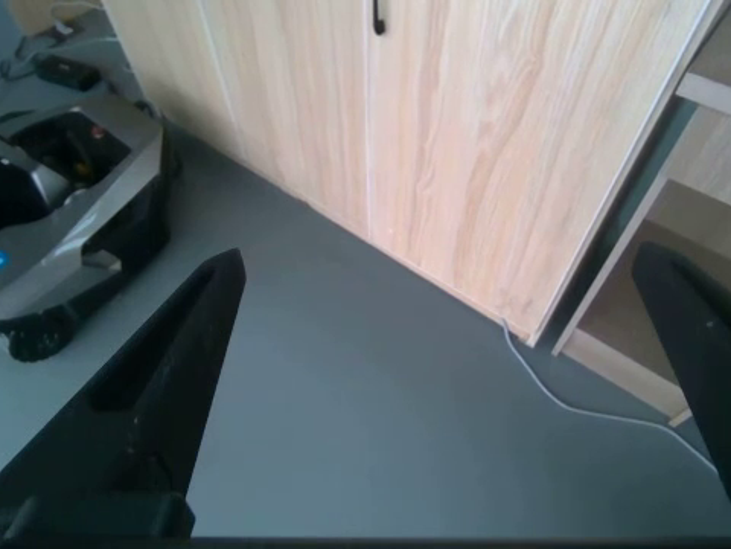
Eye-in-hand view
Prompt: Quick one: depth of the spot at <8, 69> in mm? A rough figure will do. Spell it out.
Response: one thousand six hundred two millimetres

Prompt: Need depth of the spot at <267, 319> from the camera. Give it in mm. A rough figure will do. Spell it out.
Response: one thousand one hundred twenty-one millimetres

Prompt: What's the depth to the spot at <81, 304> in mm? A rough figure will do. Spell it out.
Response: one thousand seventy-two millimetres

